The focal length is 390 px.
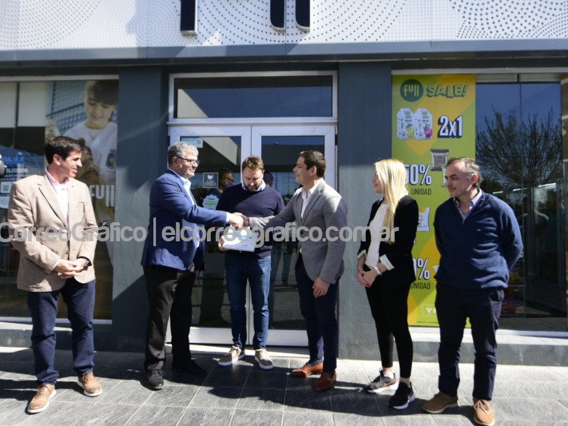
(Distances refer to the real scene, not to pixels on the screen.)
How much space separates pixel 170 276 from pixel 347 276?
1.90 metres

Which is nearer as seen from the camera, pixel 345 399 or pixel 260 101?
pixel 345 399

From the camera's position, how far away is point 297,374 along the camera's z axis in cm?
375

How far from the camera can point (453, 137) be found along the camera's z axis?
4.58m

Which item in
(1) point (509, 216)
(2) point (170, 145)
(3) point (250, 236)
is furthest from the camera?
(2) point (170, 145)

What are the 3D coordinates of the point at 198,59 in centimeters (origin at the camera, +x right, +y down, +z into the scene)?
(-98, -177, 445)

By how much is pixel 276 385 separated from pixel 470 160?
8.63 ft

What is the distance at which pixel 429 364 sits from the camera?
4.20 metres

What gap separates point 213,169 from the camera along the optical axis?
4725 mm

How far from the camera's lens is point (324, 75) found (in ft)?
15.2

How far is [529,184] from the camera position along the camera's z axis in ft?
14.9

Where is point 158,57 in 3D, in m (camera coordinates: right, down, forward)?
(-1.43, -1.78, 4.41)

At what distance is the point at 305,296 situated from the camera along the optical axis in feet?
11.9

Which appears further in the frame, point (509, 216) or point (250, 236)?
point (250, 236)

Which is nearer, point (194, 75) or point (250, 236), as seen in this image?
point (250, 236)

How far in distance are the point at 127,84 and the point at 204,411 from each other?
3683mm

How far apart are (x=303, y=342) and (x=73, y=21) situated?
4.69 metres

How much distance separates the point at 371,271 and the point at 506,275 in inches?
41.4

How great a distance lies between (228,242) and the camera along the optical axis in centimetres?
399

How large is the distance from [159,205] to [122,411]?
5.72 feet

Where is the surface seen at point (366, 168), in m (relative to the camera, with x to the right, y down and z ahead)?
(0.92, -0.50, 4.31)

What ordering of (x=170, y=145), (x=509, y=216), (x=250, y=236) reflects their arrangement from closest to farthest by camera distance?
(x=509, y=216)
(x=250, y=236)
(x=170, y=145)

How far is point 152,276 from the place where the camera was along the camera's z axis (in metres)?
3.60
